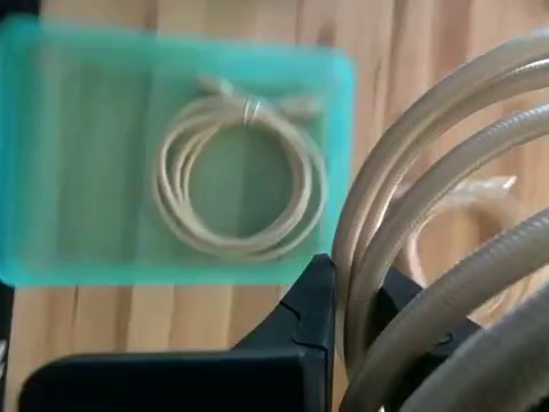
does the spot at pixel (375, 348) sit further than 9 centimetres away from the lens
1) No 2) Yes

1) No

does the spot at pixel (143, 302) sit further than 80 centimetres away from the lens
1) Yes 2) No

2) No

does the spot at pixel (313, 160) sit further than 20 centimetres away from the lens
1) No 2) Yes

2) Yes

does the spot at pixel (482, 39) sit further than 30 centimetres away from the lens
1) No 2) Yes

2) Yes

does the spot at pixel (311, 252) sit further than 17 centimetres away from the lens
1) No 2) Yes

2) Yes

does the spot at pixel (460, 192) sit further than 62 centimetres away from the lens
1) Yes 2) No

2) No

